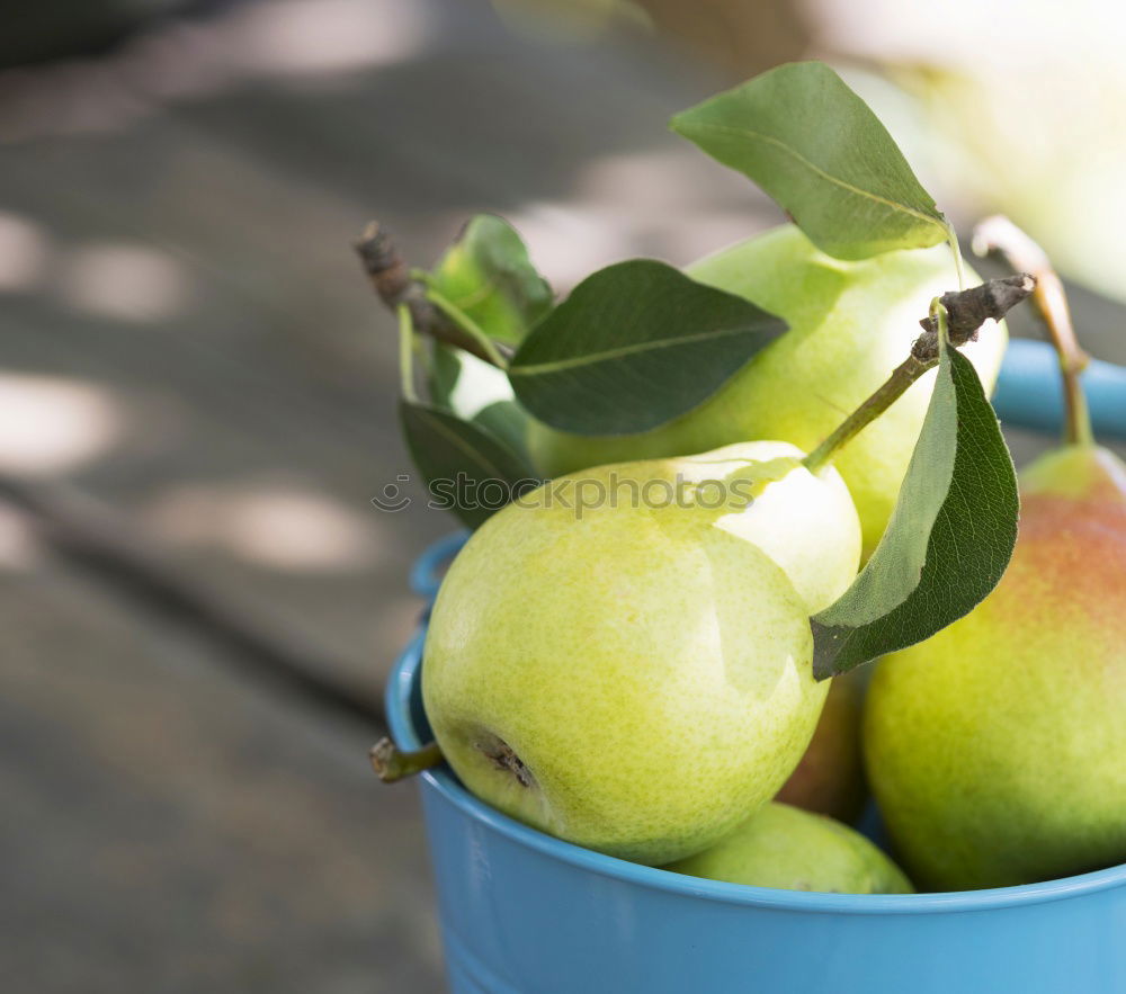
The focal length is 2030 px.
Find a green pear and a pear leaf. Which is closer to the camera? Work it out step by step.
Green pear: pixel (809, 367), depth: about 35.7 cm
Pear leaf: pixel (932, 531), depth: about 29.6 cm
Compare the depths: 29.6 < 35.7
Answer: pear leaf
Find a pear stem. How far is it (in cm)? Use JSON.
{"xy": [1049, 314], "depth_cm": 38.2}
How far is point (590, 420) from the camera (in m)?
0.36
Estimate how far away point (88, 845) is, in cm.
54.4
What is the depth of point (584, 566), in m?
0.32
